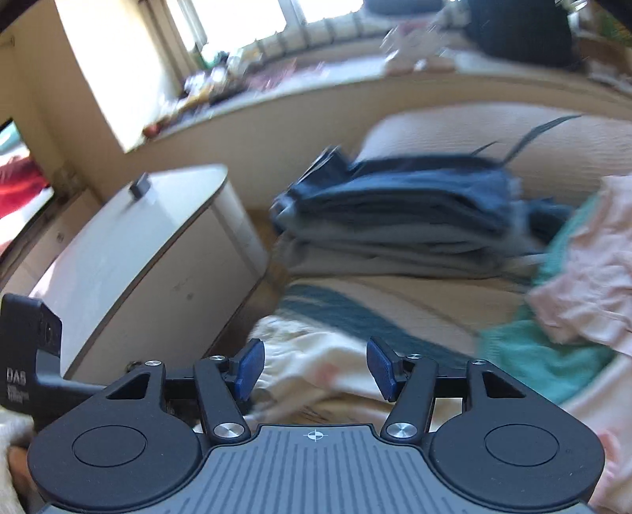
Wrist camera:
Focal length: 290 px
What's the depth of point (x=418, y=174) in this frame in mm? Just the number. 306
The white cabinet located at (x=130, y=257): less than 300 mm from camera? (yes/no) No
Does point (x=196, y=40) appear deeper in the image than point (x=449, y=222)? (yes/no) Yes
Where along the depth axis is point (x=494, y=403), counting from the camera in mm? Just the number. 60
